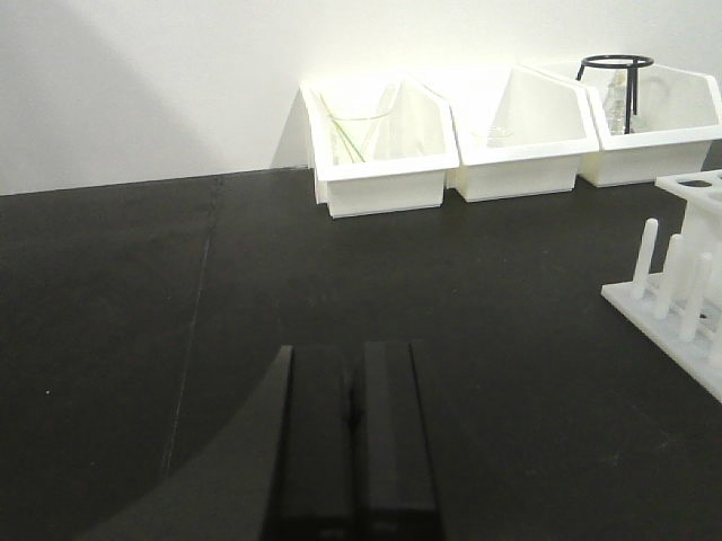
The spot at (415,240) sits 56.7 centimetres from the camera.
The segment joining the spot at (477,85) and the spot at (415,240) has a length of 33.6 centimetres.
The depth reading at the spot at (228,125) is 77.6 centimetres.
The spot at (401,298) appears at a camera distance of 47.2 centimetres.
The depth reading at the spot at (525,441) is 32.6 centimetres.
